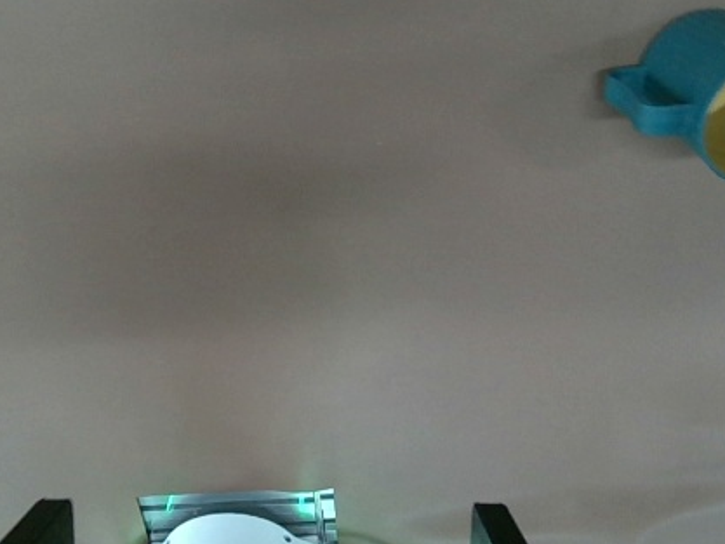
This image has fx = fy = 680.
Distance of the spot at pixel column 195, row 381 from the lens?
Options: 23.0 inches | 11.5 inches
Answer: 23.0 inches
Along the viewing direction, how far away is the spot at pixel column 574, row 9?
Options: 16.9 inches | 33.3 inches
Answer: 16.9 inches
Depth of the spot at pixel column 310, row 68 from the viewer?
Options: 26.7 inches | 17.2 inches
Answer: 17.2 inches
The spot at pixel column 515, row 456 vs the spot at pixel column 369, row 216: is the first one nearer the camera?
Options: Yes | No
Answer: No
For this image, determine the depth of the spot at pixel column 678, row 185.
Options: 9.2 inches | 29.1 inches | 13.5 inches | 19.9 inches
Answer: 19.9 inches
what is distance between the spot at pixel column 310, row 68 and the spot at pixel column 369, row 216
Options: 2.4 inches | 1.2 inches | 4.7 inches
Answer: 4.7 inches
